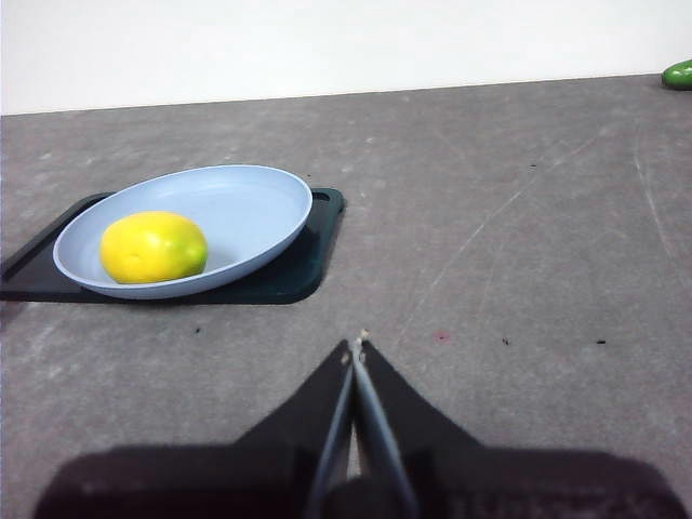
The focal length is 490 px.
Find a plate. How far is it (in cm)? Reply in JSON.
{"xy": [251, 210], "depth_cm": 43.3}
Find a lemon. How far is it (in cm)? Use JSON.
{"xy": [149, 245], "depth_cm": 31.2}
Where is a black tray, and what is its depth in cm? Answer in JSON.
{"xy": [32, 278], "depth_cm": 38.6}
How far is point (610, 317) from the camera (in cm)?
29.6
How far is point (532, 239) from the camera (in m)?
0.372
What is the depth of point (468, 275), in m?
0.344
